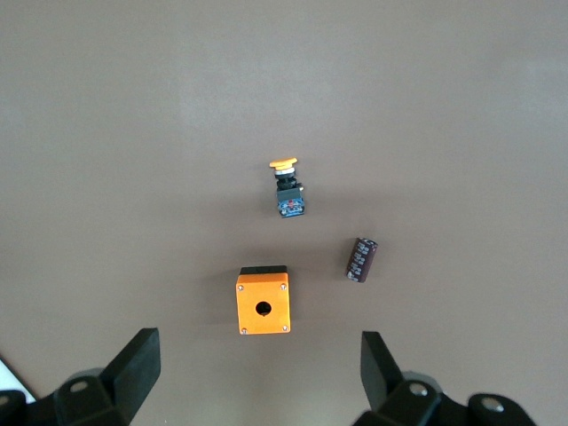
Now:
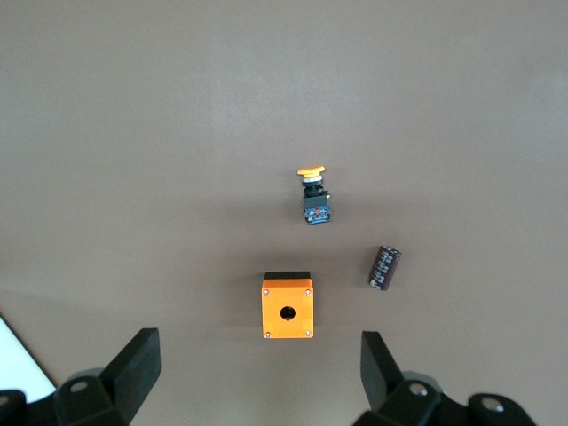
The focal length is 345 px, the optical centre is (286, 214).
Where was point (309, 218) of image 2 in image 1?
[283, 211]
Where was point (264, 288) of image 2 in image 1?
[239, 284]
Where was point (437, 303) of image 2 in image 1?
[415, 293]
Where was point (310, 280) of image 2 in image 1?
[285, 275]
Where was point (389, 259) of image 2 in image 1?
[365, 250]
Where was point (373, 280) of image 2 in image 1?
[350, 272]
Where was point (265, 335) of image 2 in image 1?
[242, 332]
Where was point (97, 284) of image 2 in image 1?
[67, 285]
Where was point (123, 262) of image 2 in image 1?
[94, 261]
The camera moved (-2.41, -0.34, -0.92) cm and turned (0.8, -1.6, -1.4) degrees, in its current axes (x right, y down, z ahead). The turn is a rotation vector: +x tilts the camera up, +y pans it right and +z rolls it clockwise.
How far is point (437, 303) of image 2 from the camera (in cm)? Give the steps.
Match in image 1: (415, 293)
Lens distortion: small
Without the rotation = (415, 293) rotated by (-0.8, 1.6, 1.4) degrees = (424, 302)
Parallax in x = 424 - 437 = -13 px
Pixels from centre = 424 - 286 = 138 px
Depth = (focal length * move right - pixels from centre * move ahead) / parallax = (345 * (-2.41) - 138 * (-0.92)) / (-13) = (-831.45 - (-126.96)) / (-13) = -704.49 / (-13) = 54.2 cm
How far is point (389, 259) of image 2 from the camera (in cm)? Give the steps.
Match in image 1: (365, 250)
Lens distortion: small
Without the rotation = (365, 250) rotated by (-0.8, 1.6, 1.4) degrees = (374, 257)
Parallax in x = 374 - 389 = -15 px
Pixels from centre = 374 - 286 = 88 px
Depth = (focal length * move right - pixels from centre * move ahead) / parallax = (345 * (-2.41) - 88 * (-0.92)) / (-15) = (-831.45 - (-80.96)) / (-15) = -750.49 / (-15) = 50.0 cm
